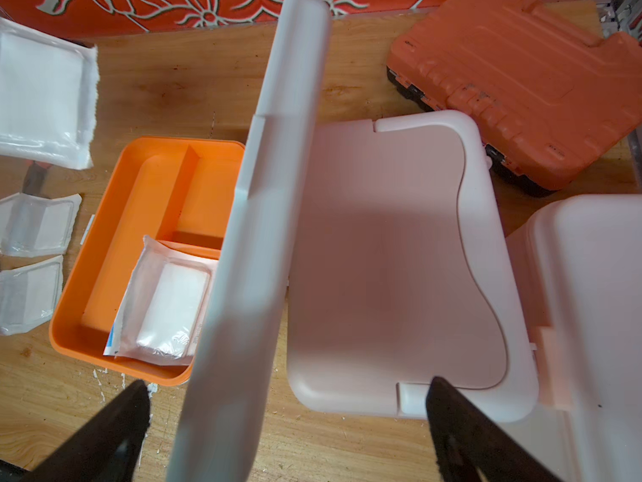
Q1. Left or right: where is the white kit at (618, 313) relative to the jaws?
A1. right

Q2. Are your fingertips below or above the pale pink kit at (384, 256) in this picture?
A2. below

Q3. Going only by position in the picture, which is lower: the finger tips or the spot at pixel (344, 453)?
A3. the spot at pixel (344, 453)

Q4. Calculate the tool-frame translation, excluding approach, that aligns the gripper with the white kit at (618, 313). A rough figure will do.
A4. right: 19 centimeters; down: 3 centimeters

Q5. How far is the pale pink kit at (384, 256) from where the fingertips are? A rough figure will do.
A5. about 13 centimeters

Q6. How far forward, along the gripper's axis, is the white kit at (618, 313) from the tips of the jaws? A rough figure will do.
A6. about 7 centimeters

